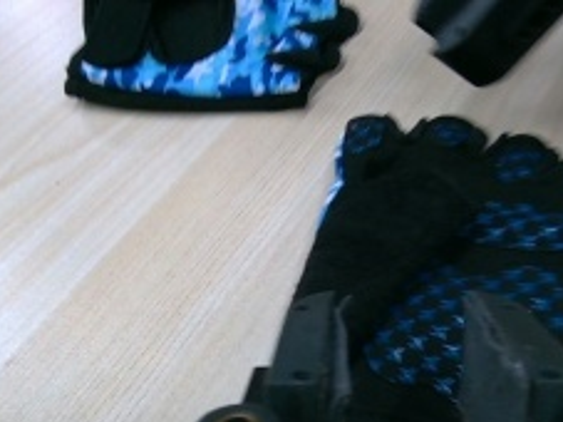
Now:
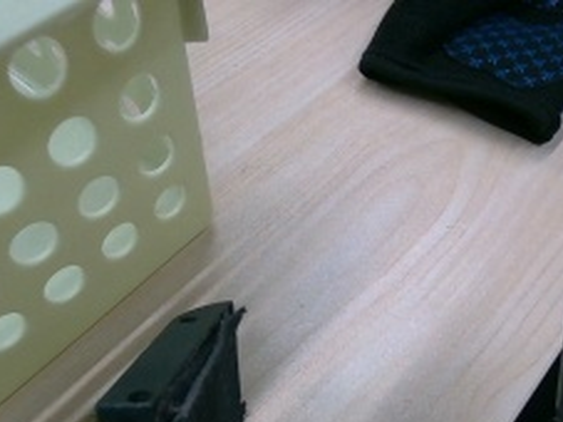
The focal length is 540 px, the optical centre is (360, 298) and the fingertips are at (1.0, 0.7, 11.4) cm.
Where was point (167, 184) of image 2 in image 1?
out of view
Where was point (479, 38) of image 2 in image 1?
[409, 328]
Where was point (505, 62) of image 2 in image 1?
[447, 366]
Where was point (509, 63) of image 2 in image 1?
[452, 366]
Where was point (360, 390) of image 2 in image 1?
out of view
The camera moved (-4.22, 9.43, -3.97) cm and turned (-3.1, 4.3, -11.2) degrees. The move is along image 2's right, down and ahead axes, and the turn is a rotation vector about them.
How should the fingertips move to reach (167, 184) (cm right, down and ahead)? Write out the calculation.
Same point in image 1: out of view, so can't triangulate
Depth: about 12.4 cm
Right of the camera = (x - centre x) * depth / focal length = (167 - 360) * 12.4 / 540 = -4.4 cm
Down from the camera = (y - centre y) * depth / focal length = (184 - 298) * 12.4 / 540 = -2.6 cm
Offset = (right, down, depth) - fingertips = (-4.4, -2.6, 12.4) - (1.0, 0.7, 11.4) = (-5.4, -3.3, 1.0) cm
Between the fingers? no
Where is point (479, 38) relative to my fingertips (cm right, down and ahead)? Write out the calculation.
Same point in image 1: (409, 328)
Lens distortion: small
Corrected for the turn = (409, 328) rotated by (3.1, -4.3, 11.2) degrees = (365, 304)
Shift in y = 304 - 38 = 266 px
Pixels from centre = 304 - 298 = 6 px
Depth = (focal length * move down - pixels from centre * move ahead) / shift = (540 * 9.43 - 6 * (-3.97)) / 266 = (5092.2 - (-23.82)) / 266 = 5116.02 / 266 = 19.2 cm
Right of the camera = (x - centre x) * depth / focal length = (479 - 360) * 19.2 / 540 = 4.2 cm
Down from the camera = (y - centre y) * depth / focal length = (38 - 298) * 19.2 / 540 = -9.2 cm
Offset = (right, down, depth) - fingertips = (4.2, -9.2, 19.2) - (1.0, 0.7, 11.4) = (3.2, -9.9, 7.8) cm
Between the fingers? no
